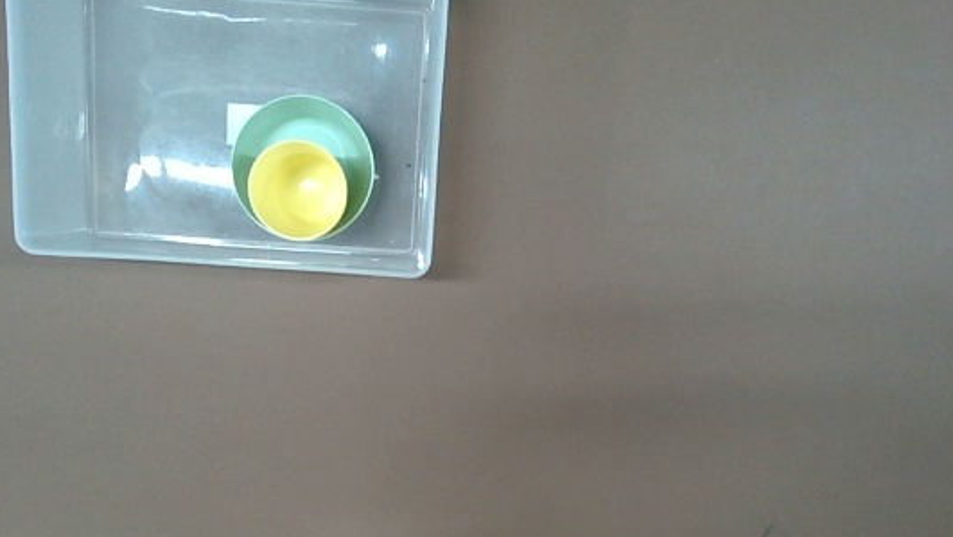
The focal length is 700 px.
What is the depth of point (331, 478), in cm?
67.4
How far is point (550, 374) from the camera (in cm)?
66.3
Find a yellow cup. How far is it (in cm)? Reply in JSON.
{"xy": [298, 184], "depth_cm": 55.0}
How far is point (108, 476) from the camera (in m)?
0.665
